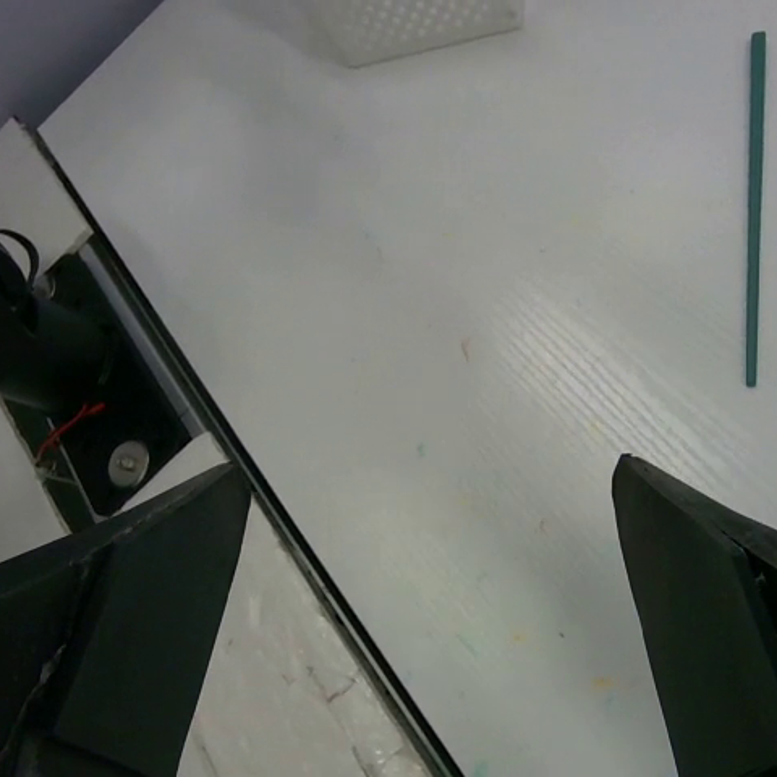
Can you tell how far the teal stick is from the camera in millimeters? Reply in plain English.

300 millimetres, roughly.

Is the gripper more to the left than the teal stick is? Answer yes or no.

yes

